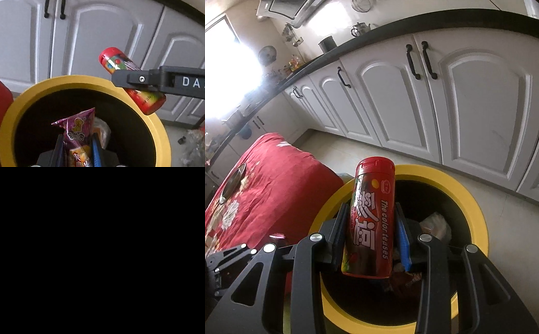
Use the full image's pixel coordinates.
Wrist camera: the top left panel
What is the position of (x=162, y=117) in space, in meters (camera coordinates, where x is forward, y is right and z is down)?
(0.934, 0.389, 0.204)

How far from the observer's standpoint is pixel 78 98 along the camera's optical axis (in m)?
0.325

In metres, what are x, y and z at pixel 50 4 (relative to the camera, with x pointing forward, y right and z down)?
(0.515, -0.180, -0.305)

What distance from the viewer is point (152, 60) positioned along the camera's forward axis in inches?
26.72

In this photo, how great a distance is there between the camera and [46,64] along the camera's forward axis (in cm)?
67.7

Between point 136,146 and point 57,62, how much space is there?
1.693 feet

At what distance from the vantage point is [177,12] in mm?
539

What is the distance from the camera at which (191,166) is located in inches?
29.52

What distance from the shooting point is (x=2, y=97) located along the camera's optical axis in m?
0.201

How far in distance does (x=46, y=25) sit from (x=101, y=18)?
217 mm

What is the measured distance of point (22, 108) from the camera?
226 mm

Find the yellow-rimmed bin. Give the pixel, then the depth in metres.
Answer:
[7,124], 0.189 metres

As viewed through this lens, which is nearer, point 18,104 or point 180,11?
point 18,104

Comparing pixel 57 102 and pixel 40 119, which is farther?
pixel 57 102

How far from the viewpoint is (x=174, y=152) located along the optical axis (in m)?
0.859

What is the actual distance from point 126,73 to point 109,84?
173 millimetres

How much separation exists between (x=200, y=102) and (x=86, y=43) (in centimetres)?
79.6

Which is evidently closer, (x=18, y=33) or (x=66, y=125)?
(x=66, y=125)
